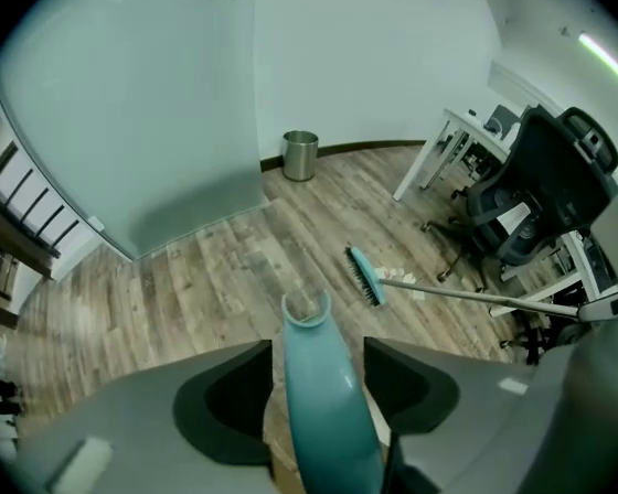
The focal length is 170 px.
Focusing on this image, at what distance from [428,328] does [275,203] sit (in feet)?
3.73

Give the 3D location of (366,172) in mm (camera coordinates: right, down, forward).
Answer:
(495, -654, 1338)

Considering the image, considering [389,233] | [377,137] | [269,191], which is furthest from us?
[377,137]

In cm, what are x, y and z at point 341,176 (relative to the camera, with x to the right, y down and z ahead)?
(25.2, -55.6, 125.0)

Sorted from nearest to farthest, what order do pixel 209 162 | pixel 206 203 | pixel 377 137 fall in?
pixel 209 162, pixel 206 203, pixel 377 137

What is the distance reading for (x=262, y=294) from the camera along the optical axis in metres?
0.72

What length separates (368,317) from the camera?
701mm

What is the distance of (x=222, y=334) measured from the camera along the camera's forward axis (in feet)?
1.99

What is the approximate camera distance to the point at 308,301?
0.72 m

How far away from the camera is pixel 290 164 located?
3.529 ft

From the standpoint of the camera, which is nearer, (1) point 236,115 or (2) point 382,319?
(1) point 236,115

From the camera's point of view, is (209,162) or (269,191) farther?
(269,191)

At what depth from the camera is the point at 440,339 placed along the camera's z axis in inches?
25.64

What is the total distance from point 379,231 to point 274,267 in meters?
0.67

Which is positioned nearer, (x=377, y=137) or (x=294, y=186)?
(x=294, y=186)

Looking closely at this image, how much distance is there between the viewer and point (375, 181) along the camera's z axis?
4.208 ft

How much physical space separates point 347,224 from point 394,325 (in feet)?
2.04

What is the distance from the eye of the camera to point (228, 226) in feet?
2.95

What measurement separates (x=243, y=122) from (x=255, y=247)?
585mm

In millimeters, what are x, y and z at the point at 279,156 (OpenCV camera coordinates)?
(-221, -682, 1163)

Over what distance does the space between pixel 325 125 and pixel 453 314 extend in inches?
62.29

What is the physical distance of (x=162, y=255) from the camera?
76.3 cm

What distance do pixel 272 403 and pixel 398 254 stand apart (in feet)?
3.24
